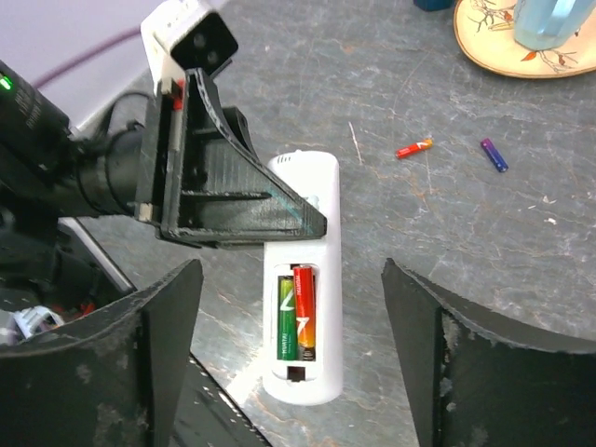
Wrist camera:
Q: How far is the spot at pixel (167, 32) from where the picture was taken?
a) 7 cm
b) 15 cm
c) 22 cm
d) 10 cm
A: c
Q: Camera distance of the remote control at (329, 279)?
a) 20 cm
b) 43 cm
A: a
Q: How far into the scene is the spot at pixel (280, 287), counting from the camera?
a) 12 cm
b) 7 cm
c) 20 cm
A: c
Q: Let me know the depth of the spot at pixel (288, 263).
a) 41 cm
b) 20 cm
A: b
Q: Tell me the distance between the spot at pixel (401, 192) and the spot at pixel (288, 263).
a) 26 cm
b) 39 cm
A: a
Q: camera to the spot at pixel (281, 226) distance pls
a) 9 cm
b) 4 cm
c) 20 cm
A: c
